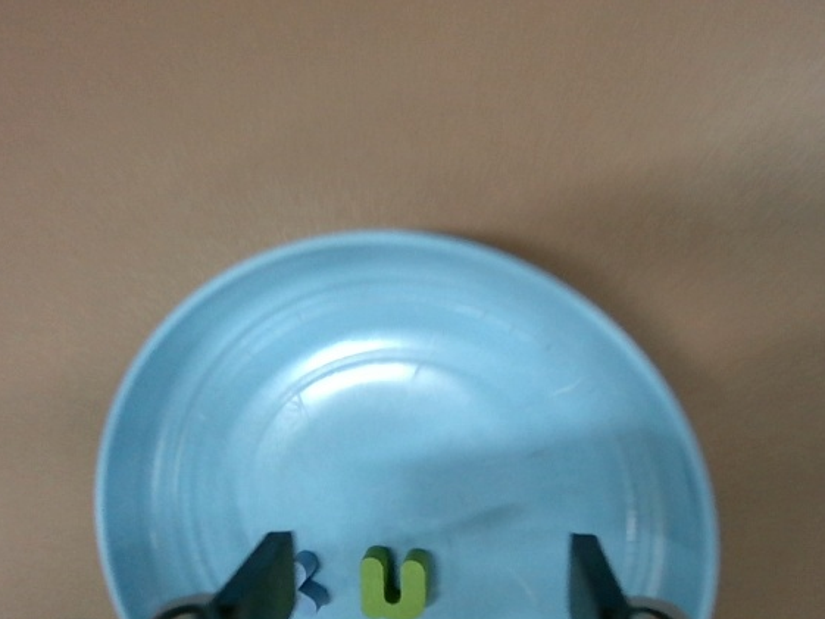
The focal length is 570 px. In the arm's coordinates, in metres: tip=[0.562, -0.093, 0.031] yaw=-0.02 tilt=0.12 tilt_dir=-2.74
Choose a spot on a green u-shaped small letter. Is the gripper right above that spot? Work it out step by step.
Green u-shaped small letter: pixel (400, 603)
Going straight down, the gripper lands at: (447, 525)
Error right in the picture ≈ -0.016 m
Error up in the picture ≈ -0.026 m
Picture right, in the arm's axes = (cos(yaw), sin(yaw)) = (cos(-0.02), sin(-0.02)) = (1.000, -0.020)
Picture up, in the arm's axes = (-sin(yaw), cos(yaw)) = (0.020, 1.000)
Move = error right * picture right + error up * picture up = -0.016 * (1.000, -0.020) + (-0.026) * (0.020, 1.000) = (-0.017, -0.026) m
New position = tip + move = (0.562, -0.093) + (-0.017, -0.026) = (0.545, -0.119) m
Distance to move = sqrt((-0.017)^2 + (-0.026)^2) = 0.031 m
Lined up (within 0.02 m)? 0.031 >= 0.02, so no
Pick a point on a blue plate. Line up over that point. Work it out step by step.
Blue plate: pixel (397, 390)
Going straight down, the gripper lands at: (447, 525)
Error right in the picture ≈ -0.016 m
Error up in the picture ≈ 0.048 m
Picture right, in the arm's axes = (cos(yaw), sin(yaw)) = (cos(-0.02), sin(-0.02)) = (1.000, -0.020)
Picture up, in the arm's axes = (-sin(yaw), cos(yaw)) = (0.020, 1.000)
Move = error right * picture right + error up * picture up = -0.016 * (1.000, -0.020) + 0.048 * (0.020, 1.000) = (-0.015, 0.048) m
New position = tip + move = (0.562, -0.093) + (-0.015, 0.048) = (0.547, -0.045) m
Distance to move = sqrt((-0.015)^2 + 0.048^2) = 0.050 m
Already lined up (within 0.02 m)? 0.050 >= 0.02, so no
